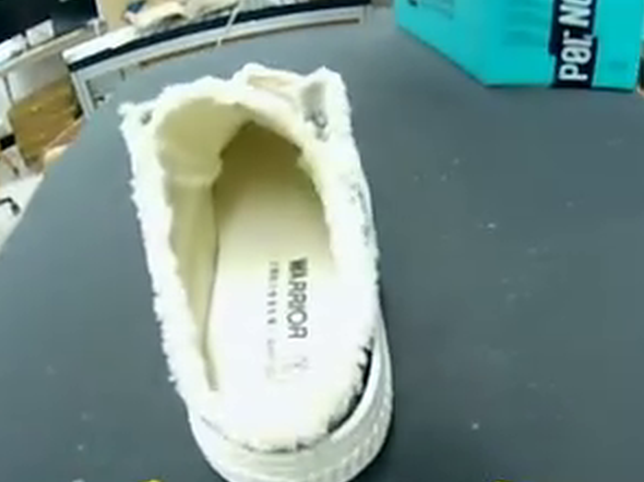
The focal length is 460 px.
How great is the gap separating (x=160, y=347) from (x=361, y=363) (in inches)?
4.67

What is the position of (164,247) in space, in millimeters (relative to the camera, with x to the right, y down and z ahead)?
(-60, 1, 170)

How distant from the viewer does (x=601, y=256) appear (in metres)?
0.23

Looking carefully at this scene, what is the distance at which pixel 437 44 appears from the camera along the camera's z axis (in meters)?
0.55

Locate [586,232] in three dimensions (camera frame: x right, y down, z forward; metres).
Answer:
(0.161, -0.011, 0.248)

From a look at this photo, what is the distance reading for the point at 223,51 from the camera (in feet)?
2.34

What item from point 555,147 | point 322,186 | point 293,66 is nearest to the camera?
point 322,186

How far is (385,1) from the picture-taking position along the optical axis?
1717 millimetres

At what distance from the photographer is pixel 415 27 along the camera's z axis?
61.4 centimetres

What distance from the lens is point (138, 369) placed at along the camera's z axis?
0.658ft

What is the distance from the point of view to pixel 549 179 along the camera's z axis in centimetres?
29.7

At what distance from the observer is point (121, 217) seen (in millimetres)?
317

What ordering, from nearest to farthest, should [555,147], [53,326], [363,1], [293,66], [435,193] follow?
1. [53,326]
2. [435,193]
3. [555,147]
4. [293,66]
5. [363,1]

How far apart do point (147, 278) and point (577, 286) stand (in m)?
0.24

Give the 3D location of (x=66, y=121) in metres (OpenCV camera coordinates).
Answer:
(-1.556, -0.802, 2.460)

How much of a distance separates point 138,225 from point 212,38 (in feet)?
3.97

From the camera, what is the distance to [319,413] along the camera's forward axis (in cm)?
12.3

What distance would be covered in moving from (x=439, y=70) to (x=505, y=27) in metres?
0.11

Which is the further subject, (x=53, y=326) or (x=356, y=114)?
(x=356, y=114)

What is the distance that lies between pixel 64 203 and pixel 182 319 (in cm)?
27.4

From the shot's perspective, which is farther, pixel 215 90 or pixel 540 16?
pixel 540 16

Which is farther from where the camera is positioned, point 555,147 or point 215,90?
point 555,147

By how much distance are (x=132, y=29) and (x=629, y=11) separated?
145.5 centimetres
